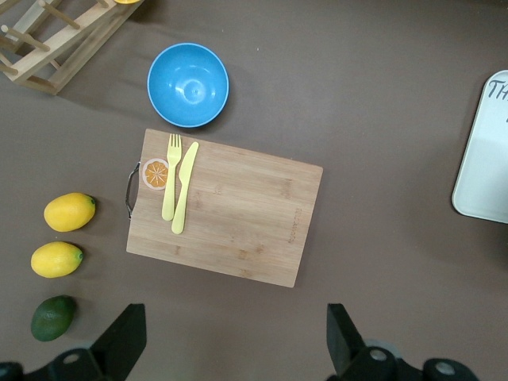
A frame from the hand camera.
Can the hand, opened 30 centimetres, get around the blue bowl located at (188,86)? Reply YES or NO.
YES

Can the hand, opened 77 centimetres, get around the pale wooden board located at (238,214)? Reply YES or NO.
YES

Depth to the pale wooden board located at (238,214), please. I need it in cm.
57.0

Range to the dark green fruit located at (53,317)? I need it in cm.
56.0

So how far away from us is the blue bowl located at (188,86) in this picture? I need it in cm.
53.9

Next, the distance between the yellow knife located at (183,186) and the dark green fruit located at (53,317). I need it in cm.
33.9

